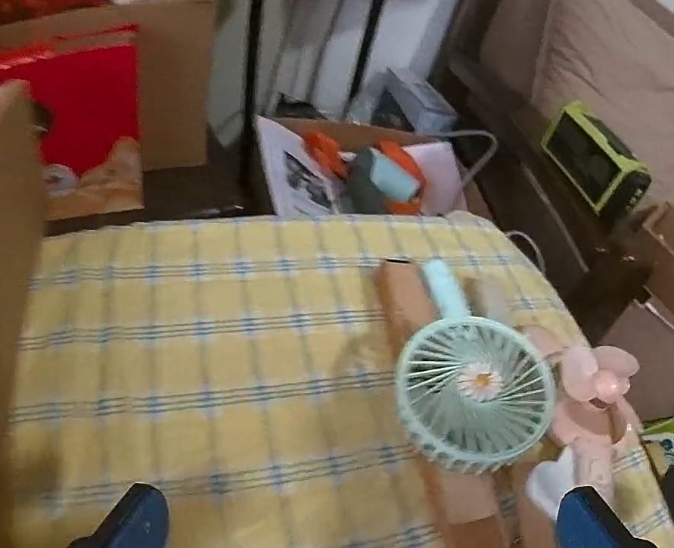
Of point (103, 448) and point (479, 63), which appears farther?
point (479, 63)

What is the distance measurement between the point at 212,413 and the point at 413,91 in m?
0.849

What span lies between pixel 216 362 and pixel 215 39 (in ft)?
2.789

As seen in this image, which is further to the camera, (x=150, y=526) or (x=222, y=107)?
(x=222, y=107)

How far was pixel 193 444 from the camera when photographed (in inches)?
8.42

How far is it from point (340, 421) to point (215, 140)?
634 mm

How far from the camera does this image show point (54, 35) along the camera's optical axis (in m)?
0.447

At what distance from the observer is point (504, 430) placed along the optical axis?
0.669 feet

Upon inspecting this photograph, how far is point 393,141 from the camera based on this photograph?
78.3 centimetres

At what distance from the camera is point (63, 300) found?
257 mm

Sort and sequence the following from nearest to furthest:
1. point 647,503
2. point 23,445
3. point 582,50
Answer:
1. point 23,445
2. point 647,503
3. point 582,50

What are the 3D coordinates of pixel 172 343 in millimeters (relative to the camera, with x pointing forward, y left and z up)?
(254, 95, -37)

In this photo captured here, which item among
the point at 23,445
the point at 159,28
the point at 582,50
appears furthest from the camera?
the point at 582,50

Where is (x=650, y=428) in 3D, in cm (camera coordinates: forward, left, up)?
(64.5, -54.9, -24.9)

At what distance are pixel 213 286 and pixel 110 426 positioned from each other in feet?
0.365

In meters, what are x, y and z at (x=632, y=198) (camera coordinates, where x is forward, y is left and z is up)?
(0.495, -0.363, 0.109)

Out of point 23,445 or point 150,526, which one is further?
point 23,445

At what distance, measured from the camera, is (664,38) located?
30.30 inches

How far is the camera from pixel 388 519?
0.669 ft

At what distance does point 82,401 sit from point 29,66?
1.337ft

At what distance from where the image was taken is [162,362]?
0.800 ft

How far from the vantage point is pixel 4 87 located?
22.6 cm

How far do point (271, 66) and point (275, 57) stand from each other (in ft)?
0.086
